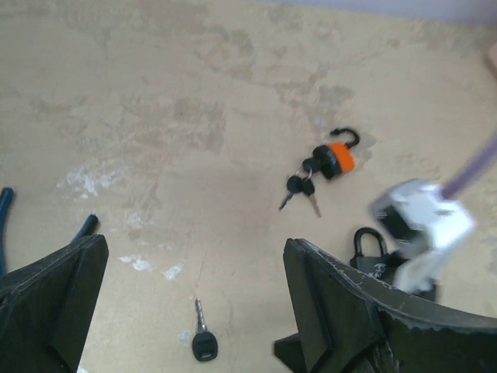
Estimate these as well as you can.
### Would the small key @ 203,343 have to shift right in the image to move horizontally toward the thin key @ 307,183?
yes

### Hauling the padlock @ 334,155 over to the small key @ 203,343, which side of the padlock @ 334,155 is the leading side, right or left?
left

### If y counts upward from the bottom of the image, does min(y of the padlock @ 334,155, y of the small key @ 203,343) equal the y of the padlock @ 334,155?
no

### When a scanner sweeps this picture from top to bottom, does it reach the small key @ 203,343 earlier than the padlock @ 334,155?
no

